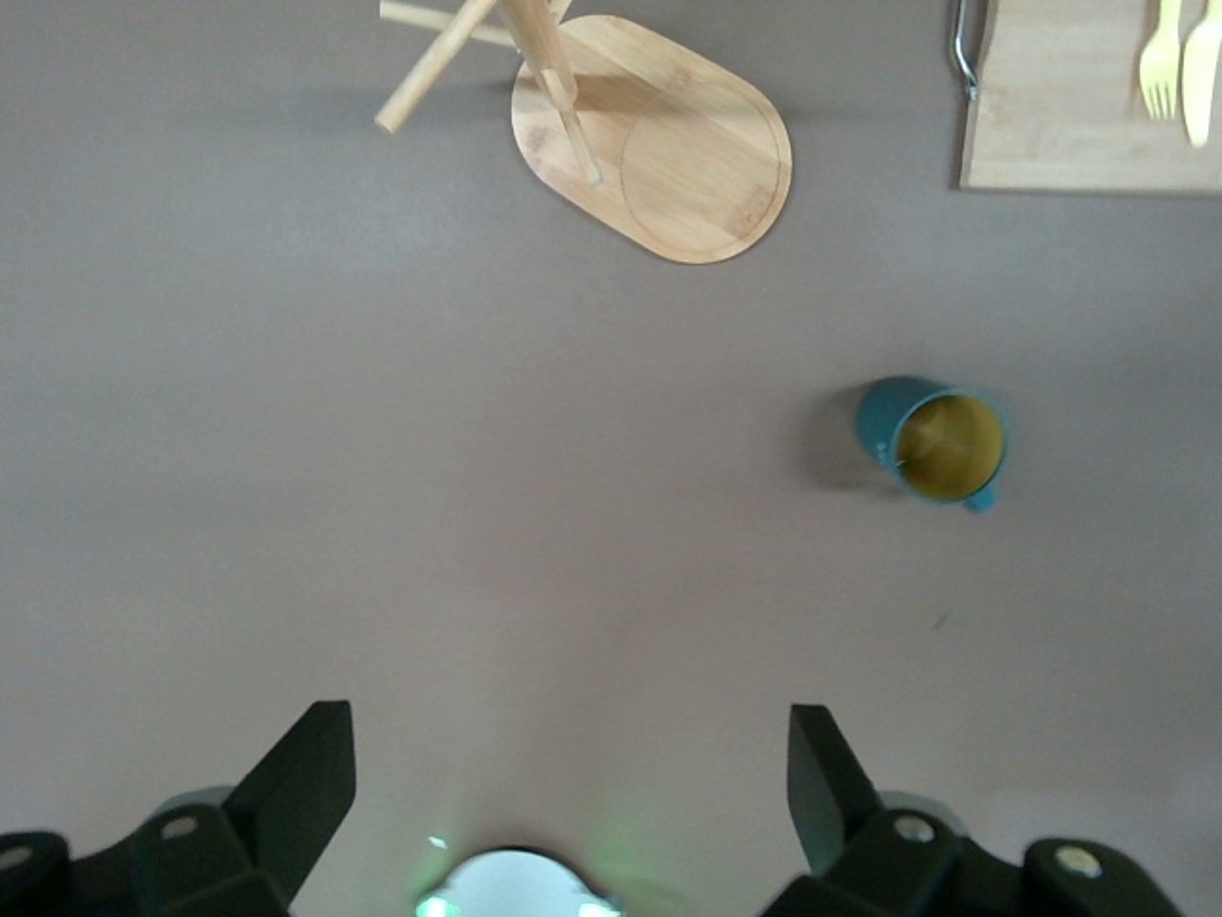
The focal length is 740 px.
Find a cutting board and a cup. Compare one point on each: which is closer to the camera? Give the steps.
Cutting board: pixel (1058, 123), depth ≈ 53.2 cm
Cup: pixel (936, 434), depth ≈ 59.1 cm
Compare the depths: 53.2 < 59.1
Closer: cutting board
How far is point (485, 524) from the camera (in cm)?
63.7
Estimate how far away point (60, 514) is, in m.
0.646
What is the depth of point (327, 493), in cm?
63.5
